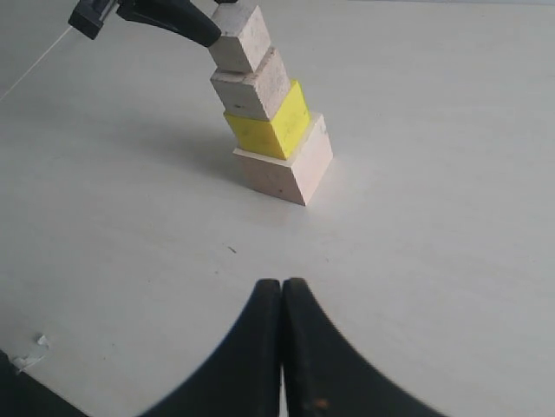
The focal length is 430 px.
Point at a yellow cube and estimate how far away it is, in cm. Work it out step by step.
Position in the image: (274, 138)
Endpoints: (239, 144), (308, 110)
Span in pixels = √((308 − 239)² + (144 − 110)²) = 77 px
True span ≈ 8.5 cm
Distance = focal length × true span / span in pixels = 430 × 8.5 / 77 = 47.5 cm
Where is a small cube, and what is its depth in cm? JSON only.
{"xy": [241, 47], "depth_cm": 35.4}
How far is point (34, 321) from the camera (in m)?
0.54
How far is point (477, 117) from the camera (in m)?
0.53
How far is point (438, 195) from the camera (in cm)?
48.2
